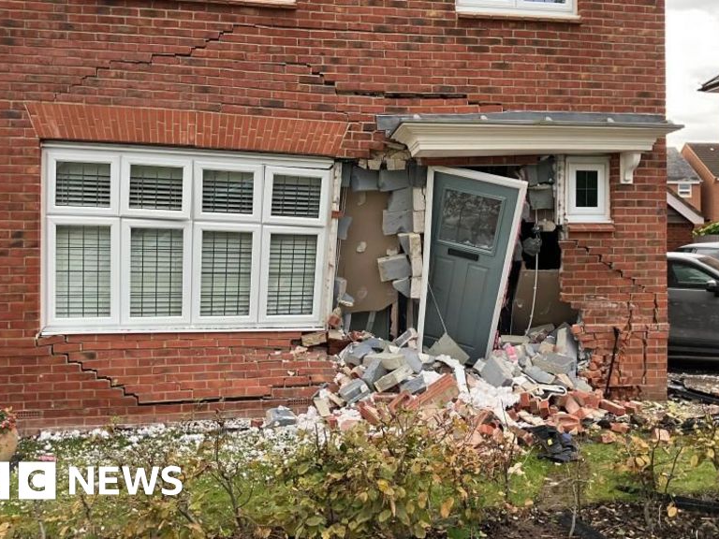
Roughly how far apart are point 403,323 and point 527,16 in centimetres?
329

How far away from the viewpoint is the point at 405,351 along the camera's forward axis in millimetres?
6735

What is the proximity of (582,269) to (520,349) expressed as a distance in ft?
3.33

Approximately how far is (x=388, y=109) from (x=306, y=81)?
2.66ft

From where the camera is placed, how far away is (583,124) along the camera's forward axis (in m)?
6.51

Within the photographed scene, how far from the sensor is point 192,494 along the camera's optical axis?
3562 millimetres

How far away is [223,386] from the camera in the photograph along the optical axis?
21.6ft

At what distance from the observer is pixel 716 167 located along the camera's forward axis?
39241 millimetres

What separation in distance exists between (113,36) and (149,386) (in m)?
3.10

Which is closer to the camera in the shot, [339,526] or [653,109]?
[339,526]

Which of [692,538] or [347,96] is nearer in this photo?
[692,538]

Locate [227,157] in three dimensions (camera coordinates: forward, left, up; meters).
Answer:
(6.54, 1.19, 1.02)

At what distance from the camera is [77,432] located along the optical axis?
6.28 m

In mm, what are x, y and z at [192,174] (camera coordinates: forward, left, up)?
(6471, 1498, 853)

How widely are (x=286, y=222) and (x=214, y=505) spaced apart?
3.09 metres

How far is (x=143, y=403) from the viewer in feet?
21.1

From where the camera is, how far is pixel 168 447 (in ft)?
18.6

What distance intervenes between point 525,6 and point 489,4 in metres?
0.38

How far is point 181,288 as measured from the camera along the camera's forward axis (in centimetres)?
662

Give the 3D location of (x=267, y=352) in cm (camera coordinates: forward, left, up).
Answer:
(678, 87, -78)

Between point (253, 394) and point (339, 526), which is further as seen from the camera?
point (253, 394)
